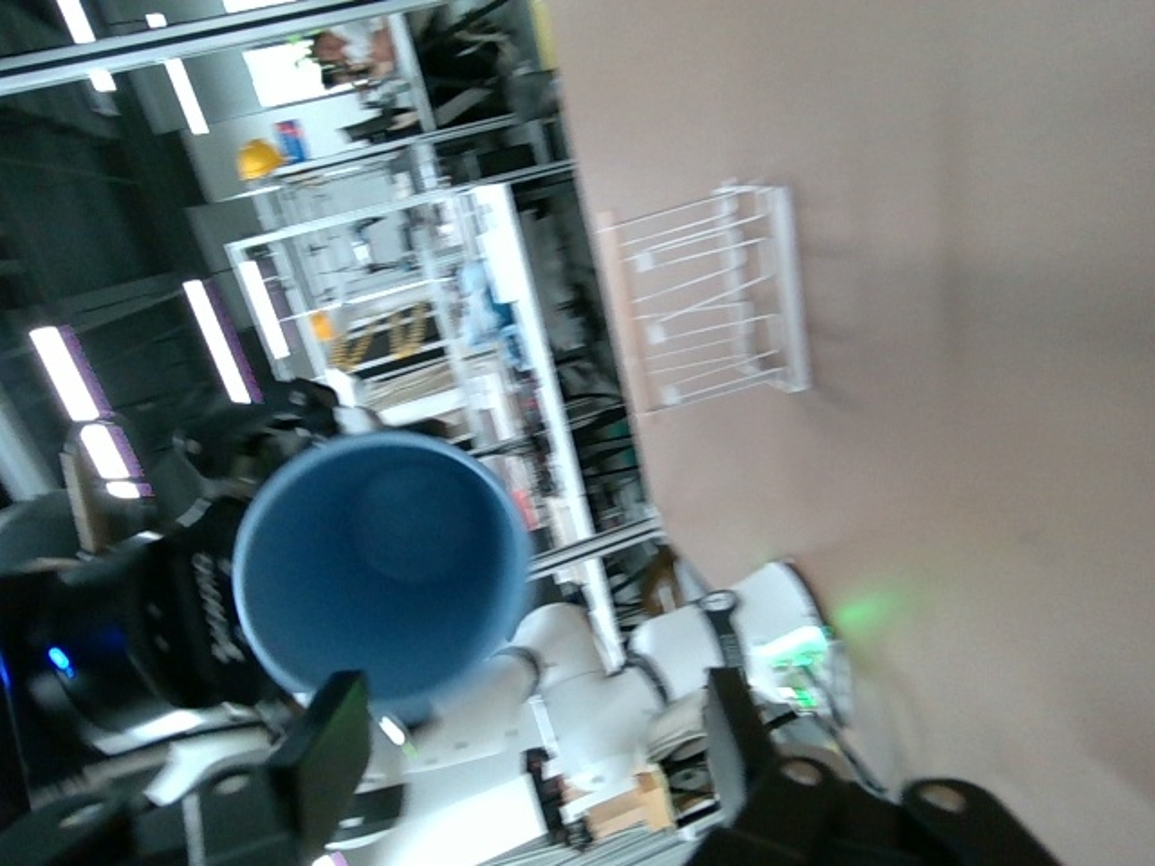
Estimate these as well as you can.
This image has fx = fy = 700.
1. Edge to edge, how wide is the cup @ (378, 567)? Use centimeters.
7.8
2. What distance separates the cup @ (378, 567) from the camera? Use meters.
0.217
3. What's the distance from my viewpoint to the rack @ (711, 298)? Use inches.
38.9
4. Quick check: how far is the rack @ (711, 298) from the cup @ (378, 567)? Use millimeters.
842
